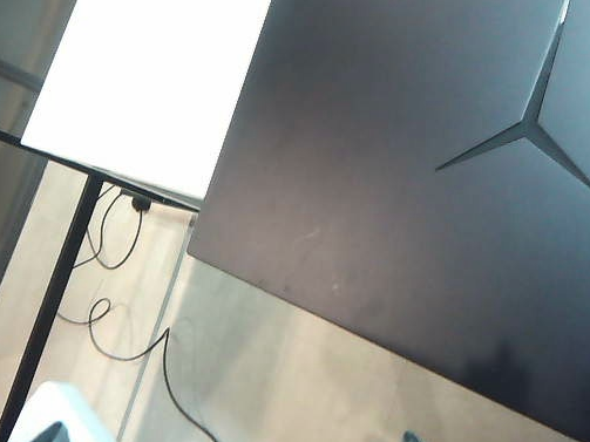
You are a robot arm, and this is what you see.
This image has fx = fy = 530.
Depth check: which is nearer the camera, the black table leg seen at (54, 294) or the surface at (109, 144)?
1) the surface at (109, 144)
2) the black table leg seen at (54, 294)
1)
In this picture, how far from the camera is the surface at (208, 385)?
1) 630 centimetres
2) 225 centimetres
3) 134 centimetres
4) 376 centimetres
3)
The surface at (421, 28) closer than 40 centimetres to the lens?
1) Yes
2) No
1)
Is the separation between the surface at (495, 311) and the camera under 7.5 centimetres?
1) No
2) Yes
1)
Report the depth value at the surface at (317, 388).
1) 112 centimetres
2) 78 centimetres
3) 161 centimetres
1)
